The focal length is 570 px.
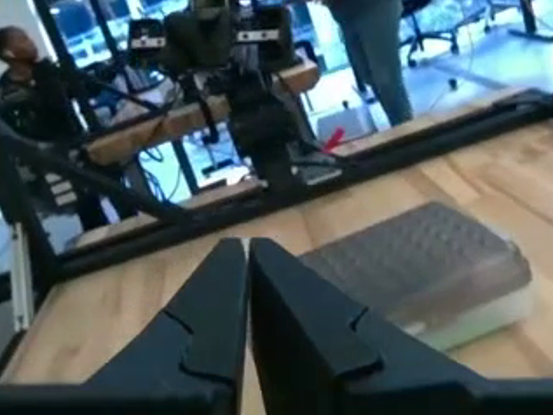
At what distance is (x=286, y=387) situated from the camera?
0.081 metres

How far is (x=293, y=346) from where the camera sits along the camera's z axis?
77 millimetres

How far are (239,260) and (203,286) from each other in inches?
0.48

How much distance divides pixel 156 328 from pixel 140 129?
1.737m

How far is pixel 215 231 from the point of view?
2.647 ft

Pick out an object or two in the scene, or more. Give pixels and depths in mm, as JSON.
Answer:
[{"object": "table", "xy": [189, 297], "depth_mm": 79}, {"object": "box", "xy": [416, 271], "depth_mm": 445}]

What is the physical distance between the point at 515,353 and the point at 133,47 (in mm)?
467

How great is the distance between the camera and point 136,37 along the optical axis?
2.004 ft

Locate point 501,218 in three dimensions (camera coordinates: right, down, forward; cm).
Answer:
(22.2, 1.0, 59.8)

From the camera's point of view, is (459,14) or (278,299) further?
(459,14)

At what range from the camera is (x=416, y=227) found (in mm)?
503

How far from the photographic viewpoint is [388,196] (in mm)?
732

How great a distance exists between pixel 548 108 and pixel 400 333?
31.81 inches

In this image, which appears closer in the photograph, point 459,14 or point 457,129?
point 457,129

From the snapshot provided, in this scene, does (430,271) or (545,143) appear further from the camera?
(545,143)

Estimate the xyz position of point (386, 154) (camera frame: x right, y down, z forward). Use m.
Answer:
(0.151, -0.076, 0.820)

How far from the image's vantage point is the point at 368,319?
0.076 m

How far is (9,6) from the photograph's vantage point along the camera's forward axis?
3.158 metres
